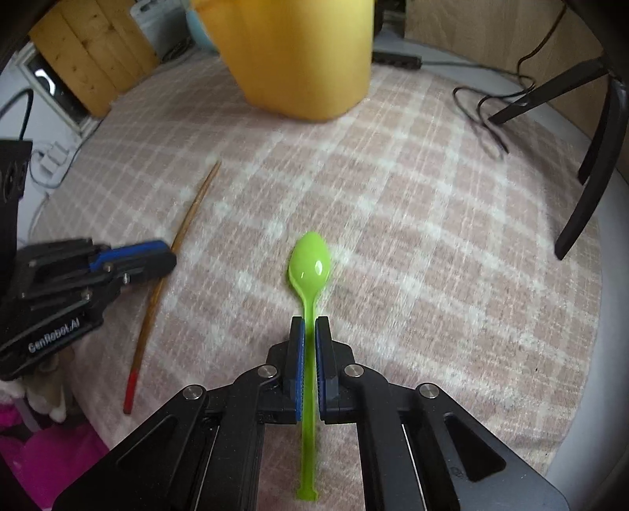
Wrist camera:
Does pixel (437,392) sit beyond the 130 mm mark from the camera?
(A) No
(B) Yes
(A) No
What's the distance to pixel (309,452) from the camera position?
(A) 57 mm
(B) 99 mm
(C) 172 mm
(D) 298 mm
(B) 99 mm
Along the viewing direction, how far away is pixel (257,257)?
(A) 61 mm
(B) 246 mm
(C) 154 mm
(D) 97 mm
(C) 154 mm
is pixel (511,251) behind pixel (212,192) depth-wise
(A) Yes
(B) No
(B) No
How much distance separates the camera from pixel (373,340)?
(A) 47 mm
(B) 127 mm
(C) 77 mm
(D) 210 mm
(B) 127 mm
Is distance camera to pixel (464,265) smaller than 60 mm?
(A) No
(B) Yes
(A) No
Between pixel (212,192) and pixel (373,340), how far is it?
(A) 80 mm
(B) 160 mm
(B) 160 mm
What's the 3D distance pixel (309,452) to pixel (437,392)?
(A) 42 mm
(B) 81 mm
(B) 81 mm
